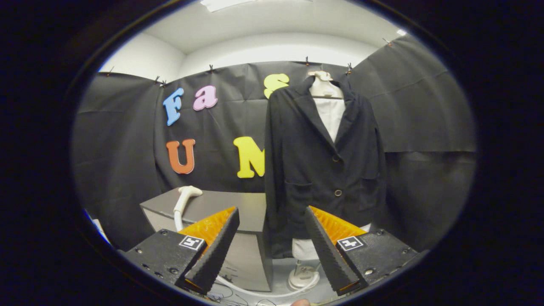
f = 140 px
Q1. Is the surface at (228, 180) set back farther from the camera than the surface at (286, 177)? True or false?
A1. true

Q2. Does the camera see the surface at (204, 184) at a greater distance than the surface at (367, 131)? True or false?
A2. true

Q3. I'd like the distance from the camera to the point at pixel (330, 108). Roughly is fine. Don't use digits.
A3. seventeen inches

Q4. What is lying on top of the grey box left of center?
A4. It is a white handheld object with a curved handle, possibly a steamer head.

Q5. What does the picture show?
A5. A fisheye view past two gripper fingers toward a hanging dark jacket, a grey box and colorful letters on a black backdrop.

Q6. what is distance of the dark jacket at pixel (322, 166) to the camera
Roughly is fine. Don't use digits.
A6. seventeen inches

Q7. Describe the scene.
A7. A dark buttoned jacket hangs in front of black cloth backdrops, with colorful letters fixed to the cloth beside it. A grey box with a white handheld object on top stands to the left of the jacket. Two gripper fingers with orange inner parts reach in from the bottom of the fisheye view.

